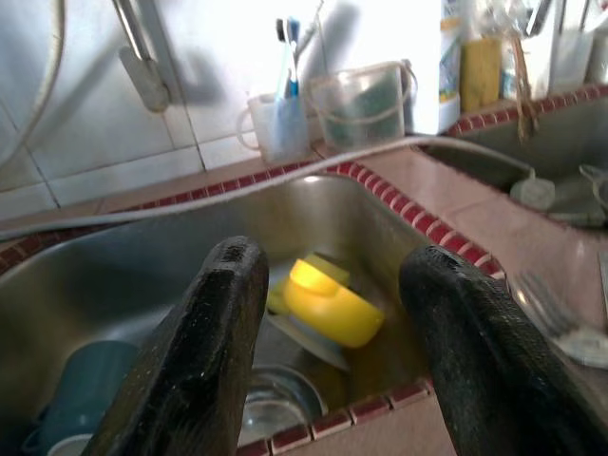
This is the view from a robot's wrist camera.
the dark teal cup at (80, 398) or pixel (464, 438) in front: pixel (464, 438)
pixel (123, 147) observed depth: 48.5 cm
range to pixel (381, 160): 44.9 cm
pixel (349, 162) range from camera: 45.7 cm
